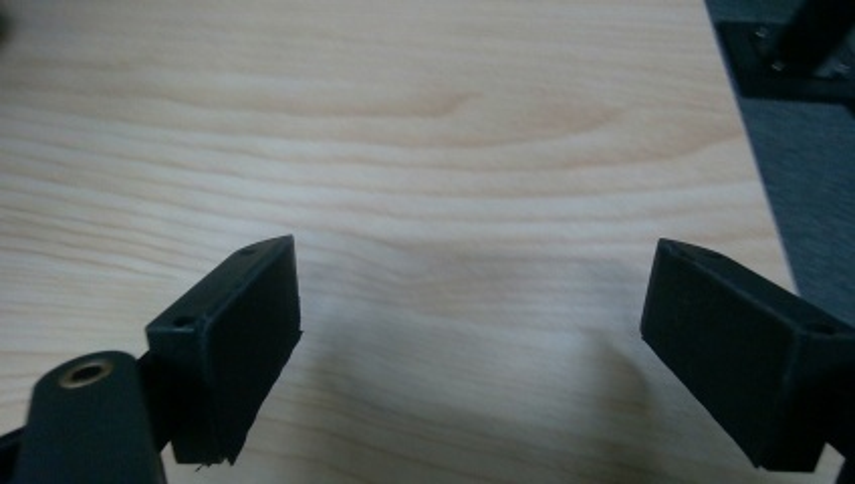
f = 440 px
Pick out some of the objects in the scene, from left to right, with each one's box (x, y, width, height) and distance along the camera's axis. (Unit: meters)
1. black metal bracket: [641, 240, 214, 232]; 0.073 m
2. black metal bracket: [716, 0, 139, 105]; 1.028 m

